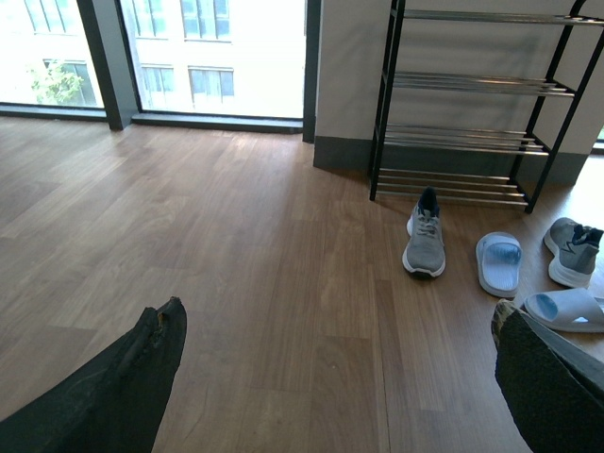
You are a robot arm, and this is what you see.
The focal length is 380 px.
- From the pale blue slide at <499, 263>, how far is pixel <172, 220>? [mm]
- Around 857 millimeters.
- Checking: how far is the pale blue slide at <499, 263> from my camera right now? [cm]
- Around 86.0 centimeters.
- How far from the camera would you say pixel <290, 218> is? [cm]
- Around 107.9 centimeters.
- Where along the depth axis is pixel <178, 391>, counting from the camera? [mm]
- Around 626 millimeters.
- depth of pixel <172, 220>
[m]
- Around 1.072 meters.
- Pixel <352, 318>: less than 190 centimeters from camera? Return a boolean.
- True
